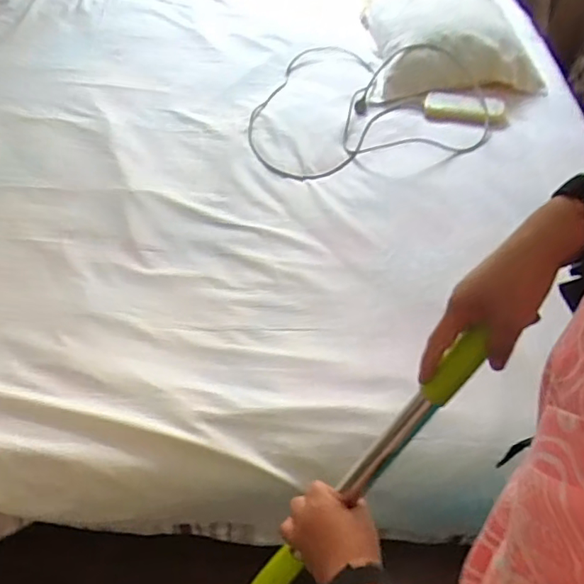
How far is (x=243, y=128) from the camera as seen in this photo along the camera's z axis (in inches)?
62.64

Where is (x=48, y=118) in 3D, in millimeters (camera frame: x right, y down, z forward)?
(-655, -466, 1534)

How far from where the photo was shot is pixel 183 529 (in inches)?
42.10

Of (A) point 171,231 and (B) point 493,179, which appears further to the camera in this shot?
(B) point 493,179

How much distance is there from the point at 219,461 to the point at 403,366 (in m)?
0.36

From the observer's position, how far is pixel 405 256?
1251 mm

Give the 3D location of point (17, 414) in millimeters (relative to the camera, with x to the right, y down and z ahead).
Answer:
(-468, 208, 970)

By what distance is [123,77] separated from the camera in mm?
1732

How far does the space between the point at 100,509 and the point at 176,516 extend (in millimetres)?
131

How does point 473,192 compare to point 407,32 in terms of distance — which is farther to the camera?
point 407,32

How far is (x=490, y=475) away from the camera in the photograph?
0.92 m

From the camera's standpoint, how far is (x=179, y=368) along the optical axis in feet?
3.41

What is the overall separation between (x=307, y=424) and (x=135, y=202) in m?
0.71

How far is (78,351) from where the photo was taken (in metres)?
1.06

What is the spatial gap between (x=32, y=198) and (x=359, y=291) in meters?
0.81

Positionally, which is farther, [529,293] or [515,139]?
[515,139]

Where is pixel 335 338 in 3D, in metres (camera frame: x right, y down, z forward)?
(0.083, 0.089, 1.089)

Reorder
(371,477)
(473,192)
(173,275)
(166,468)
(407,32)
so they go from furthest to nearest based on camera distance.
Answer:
1. (407,32)
2. (473,192)
3. (173,275)
4. (166,468)
5. (371,477)

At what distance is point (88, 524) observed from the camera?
999mm

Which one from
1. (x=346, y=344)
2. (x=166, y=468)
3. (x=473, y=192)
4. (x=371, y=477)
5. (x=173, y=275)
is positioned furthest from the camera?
(x=473, y=192)

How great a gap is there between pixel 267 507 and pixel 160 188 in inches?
31.35

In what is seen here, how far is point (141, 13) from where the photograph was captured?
2.12m

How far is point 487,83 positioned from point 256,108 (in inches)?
26.40
